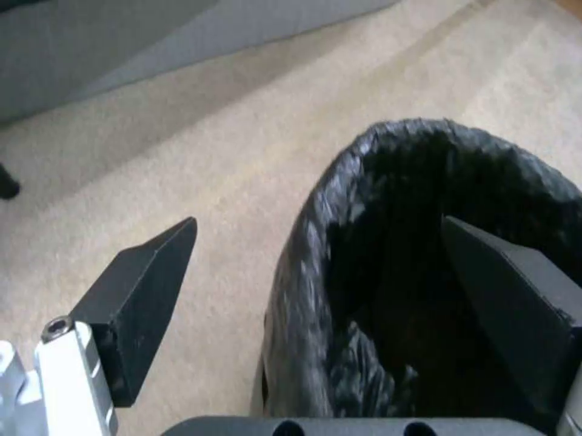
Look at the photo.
I need to know if the surface at column 214, row 216 is closer than 200 mm to the camera. Reply YES or NO.
=> NO
How much further from the camera does the surface at column 261, row 25 appear to be than the surface at column 123, row 52? (Unit: millimetres)
=> 129 mm
How far are the surface at column 214, row 216 and the surface at column 425, row 51 from each other? (Unit: millimetres)
=> 684 mm
